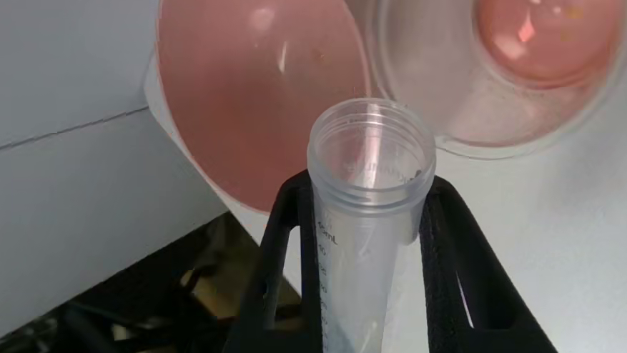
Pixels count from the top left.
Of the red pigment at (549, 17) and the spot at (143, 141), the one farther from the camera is the spot at (143, 141).
